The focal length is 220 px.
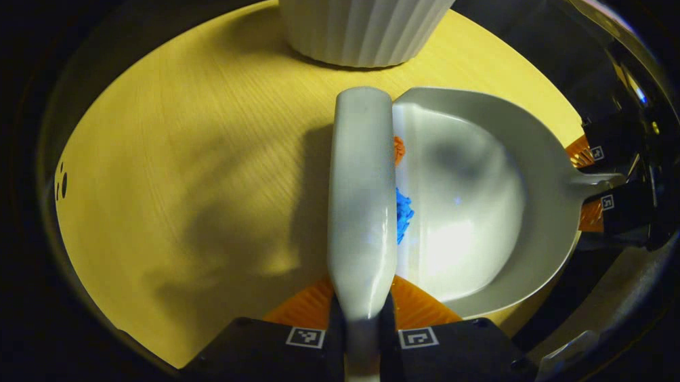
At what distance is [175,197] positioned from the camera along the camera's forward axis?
0.527 ft

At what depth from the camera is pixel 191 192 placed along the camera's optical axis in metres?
0.163

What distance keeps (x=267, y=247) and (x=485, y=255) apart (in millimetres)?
189

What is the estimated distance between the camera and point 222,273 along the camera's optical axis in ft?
0.499

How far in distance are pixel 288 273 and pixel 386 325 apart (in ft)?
0.325

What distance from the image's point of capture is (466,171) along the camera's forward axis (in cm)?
16.9

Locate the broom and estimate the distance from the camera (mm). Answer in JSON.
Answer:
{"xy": [362, 194], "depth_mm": 102}

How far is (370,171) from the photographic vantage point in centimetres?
10.4

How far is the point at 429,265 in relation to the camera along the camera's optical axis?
0.157m

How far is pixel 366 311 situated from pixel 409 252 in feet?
0.272

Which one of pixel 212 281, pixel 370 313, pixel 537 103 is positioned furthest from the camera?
pixel 537 103

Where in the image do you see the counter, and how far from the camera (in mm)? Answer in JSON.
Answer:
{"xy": [197, 166], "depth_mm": 167}

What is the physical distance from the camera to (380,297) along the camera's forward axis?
0.295 feet

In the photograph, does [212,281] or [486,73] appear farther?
[486,73]

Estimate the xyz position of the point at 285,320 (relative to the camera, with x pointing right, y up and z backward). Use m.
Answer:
(-0.026, -0.067, -0.080)

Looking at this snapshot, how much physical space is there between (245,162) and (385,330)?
167mm

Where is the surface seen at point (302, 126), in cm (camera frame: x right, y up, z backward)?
(-3.3, 6.2, -17.8)

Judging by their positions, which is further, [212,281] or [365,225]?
[212,281]

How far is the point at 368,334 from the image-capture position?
0.084 m
